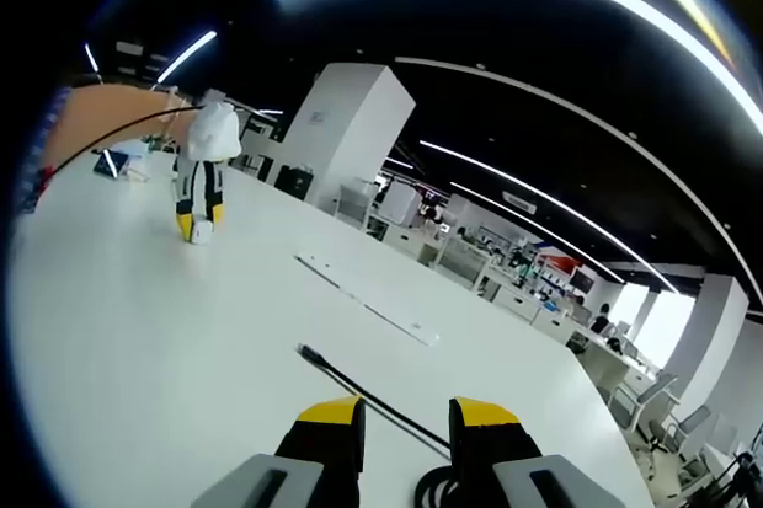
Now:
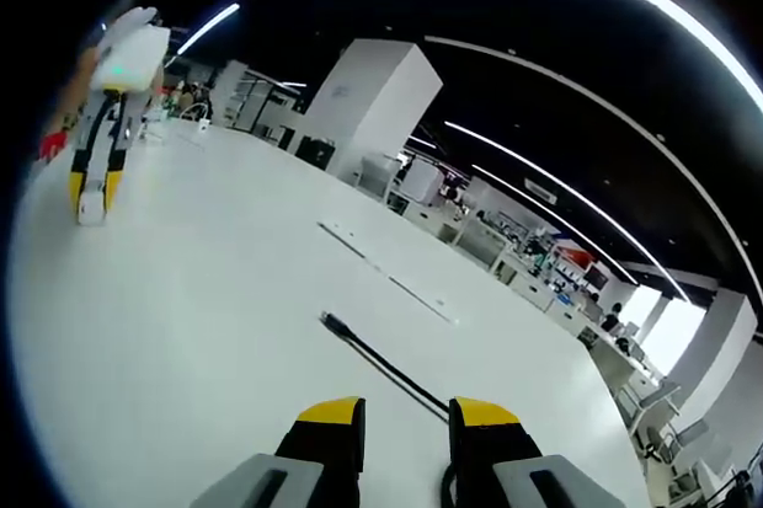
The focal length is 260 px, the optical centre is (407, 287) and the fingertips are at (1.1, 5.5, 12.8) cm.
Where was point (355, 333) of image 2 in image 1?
[330, 363]
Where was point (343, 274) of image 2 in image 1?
[319, 307]
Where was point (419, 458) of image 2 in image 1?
[402, 475]
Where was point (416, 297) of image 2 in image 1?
[392, 322]
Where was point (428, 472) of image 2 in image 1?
[408, 490]
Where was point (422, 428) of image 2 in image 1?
[404, 449]
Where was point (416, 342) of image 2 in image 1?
[392, 368]
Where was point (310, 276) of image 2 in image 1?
[286, 309]
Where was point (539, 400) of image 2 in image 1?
[530, 409]
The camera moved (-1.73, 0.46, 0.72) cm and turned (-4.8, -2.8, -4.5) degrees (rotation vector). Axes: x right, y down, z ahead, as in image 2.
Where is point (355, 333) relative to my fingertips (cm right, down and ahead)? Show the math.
In image 1: (330, 363)
Lens distortion: too large to triangulate
Depth by eye ≈ 23.6 cm
Right of the camera ≈ -4.9 cm
Down from the camera ≈ 4.3 cm
Offset = (right, down, depth) - fingertips = (-4.9, 4.3, 23.6) - (1.1, 5.5, 12.8) = (-6.0, -1.2, 10.8) cm
Between the fingers? no
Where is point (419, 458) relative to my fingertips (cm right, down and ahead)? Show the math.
In image 1: (402, 475)
Lens distortion: too large to triangulate
Depth by eye ≈ 14.6 cm
Right of the camera ≈ 0.8 cm
Down from the camera ≈ 11.4 cm
Offset = (right, down, depth) - fingertips = (0.8, 11.4, 14.6) - (1.1, 5.5, 12.8) = (-0.3, 5.9, 1.8) cm
Between the fingers? no
